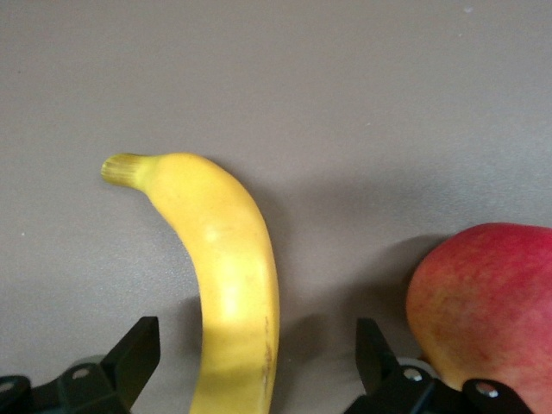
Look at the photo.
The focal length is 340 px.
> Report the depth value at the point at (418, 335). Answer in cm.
It's roughly 13.4 cm from the lens.
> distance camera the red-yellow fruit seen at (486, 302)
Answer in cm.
Roughly 11.0 cm.
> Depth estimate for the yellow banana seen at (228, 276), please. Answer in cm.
The yellow banana seen at (228, 276) sits about 14.2 cm away.
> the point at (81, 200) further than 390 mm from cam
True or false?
false
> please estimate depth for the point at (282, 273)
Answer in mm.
Roughly 177 mm from the viewpoint.
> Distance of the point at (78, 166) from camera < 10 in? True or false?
true
